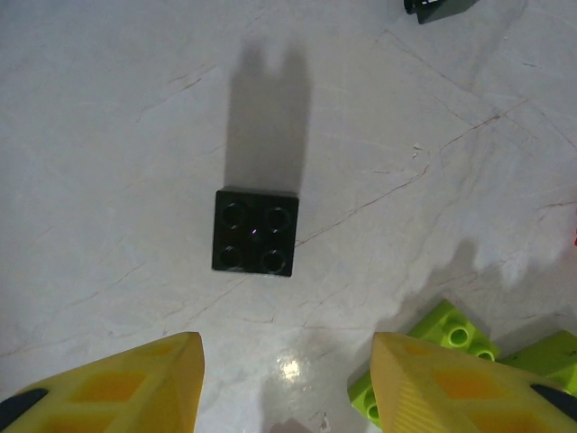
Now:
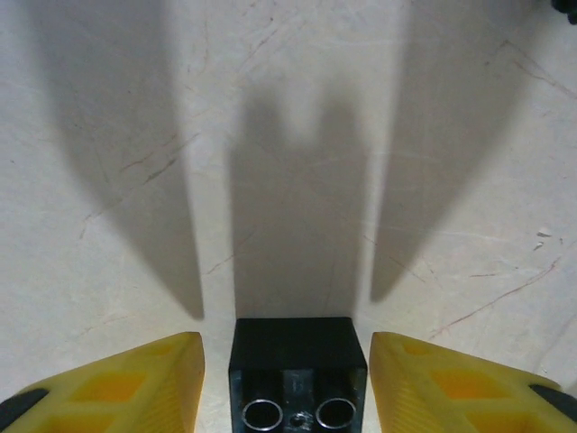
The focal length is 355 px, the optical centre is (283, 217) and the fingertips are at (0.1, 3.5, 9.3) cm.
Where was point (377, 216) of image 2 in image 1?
[315, 125]
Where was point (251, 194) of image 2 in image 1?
[241, 103]
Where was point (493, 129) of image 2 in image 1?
[383, 78]
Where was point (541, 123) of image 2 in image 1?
[410, 77]
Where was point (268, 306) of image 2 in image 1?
[245, 179]
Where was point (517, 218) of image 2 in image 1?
[400, 136]
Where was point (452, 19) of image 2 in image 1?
[357, 15]
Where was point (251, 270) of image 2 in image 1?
[236, 153]
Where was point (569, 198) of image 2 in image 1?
[430, 125]
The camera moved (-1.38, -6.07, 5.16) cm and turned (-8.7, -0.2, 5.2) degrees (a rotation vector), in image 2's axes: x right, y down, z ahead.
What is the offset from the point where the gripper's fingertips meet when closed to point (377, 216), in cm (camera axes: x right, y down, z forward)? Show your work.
Match in image 1: (315, 125)
Lens distortion: small
Without the rotation = (315, 125) rotated by (8.7, 0.2, -5.2) degrees = (307, 62)
Shift in y = 62 - 216 = -154 px
Pixels from centre = 62 - 217 = -155 px
Depth = (focal length · move down - pixels from centre · move ahead) / shift = (355 · (-6.07) - (-155) · 5.16) / (-154) = (-2154.85 - (-799.8)) / (-154) = -1355.05 / (-154) = 8.8 cm
Right of the camera = (x - centre x) · depth / focal length = (377 - 283) · 8.8 / 355 = 2.3 cm
Down from the camera = (y - centre y) · depth / focal length = (216 - 217) · 8.8 / 355 = 0.0 cm
Offset = (right, down, depth) - fingertips = (2.3, 0.0, 8.8) - (0.1, 3.5, 9.3) = (2.2, -3.5, -0.5) cm
Between the fingers? no
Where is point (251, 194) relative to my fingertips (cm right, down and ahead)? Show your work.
Match in image 1: (241, 103)
Lens distortion: small
Without the rotation = (241, 103) rotated by (8.7, 0.2, -5.2) degrees = (226, 45)
Shift in y = 45 - 194 = -149 px
Pixels from centre = 45 - 217 = -172 px
Depth = (focal length · move down - pixels from centre · move ahead) / shift = (355 · (-6.07) - (-172) · 5.16) / (-149) = (-2154.85 - (-887.52)) / (-149) = -1267.33 / (-149) = 8.5 cm
Right of the camera = (x - centre x) · depth / focal length = (251 - 283) · 8.5 / 355 = -0.8 cm
Down from the camera = (y - centre y) · depth / focal length = (194 - 217) · 8.5 / 355 = -0.6 cm
Offset = (right, down, depth) - fingertips = (-0.8, -0.6, 8.5) - (0.1, 3.5, 9.3) = (-0.9, -4.1, -0.8) cm
Between the fingers? no
